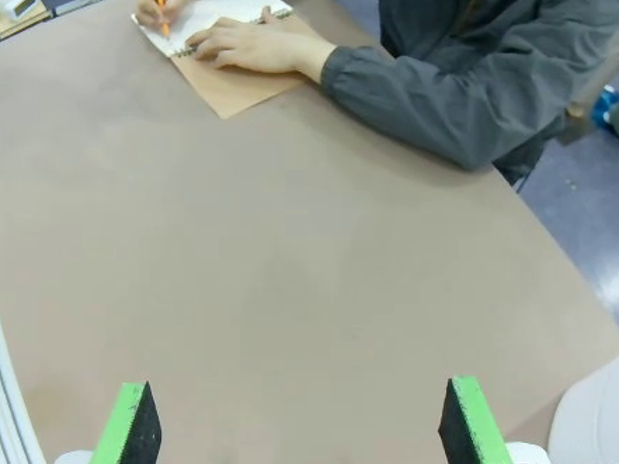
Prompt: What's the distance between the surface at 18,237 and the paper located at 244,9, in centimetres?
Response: Looks like 47.1 cm.

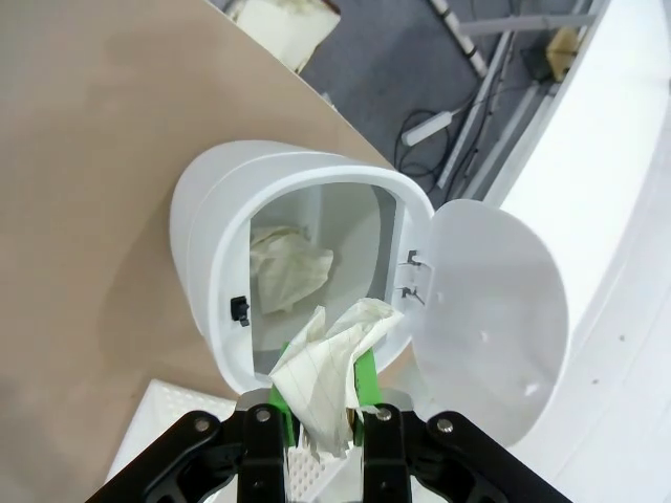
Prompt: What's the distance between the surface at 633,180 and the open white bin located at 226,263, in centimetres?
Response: Looks like 107.9 cm.

